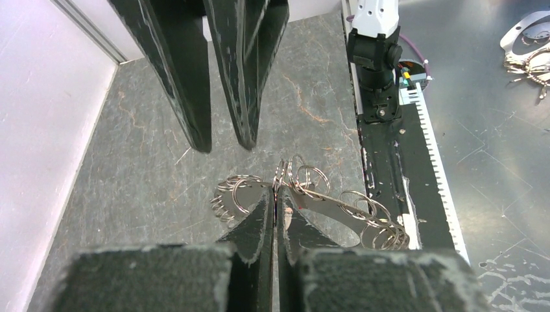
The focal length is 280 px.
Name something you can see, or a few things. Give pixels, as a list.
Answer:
- keyring (363, 221)

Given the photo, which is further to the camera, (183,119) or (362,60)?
(362,60)

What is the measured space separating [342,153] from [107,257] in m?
0.53

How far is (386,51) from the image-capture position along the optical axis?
0.46 meters

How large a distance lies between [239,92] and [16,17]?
0.86 m

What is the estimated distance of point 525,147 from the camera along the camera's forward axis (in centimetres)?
45.6

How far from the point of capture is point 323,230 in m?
0.49

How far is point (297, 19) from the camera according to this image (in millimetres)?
769

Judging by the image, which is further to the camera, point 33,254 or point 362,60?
point 33,254

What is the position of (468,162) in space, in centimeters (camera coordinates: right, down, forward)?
(32.0, 1.0, 47.0)

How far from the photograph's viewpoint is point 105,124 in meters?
0.78

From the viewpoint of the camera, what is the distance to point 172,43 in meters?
0.11

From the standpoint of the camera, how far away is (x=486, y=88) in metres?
0.52

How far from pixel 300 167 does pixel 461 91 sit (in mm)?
340

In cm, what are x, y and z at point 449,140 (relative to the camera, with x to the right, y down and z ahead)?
(30.3, -2.9, 49.6)

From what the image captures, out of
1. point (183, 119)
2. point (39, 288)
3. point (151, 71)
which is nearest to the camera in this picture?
point (183, 119)

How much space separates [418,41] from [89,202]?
0.84 metres

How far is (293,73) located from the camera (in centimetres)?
67.2
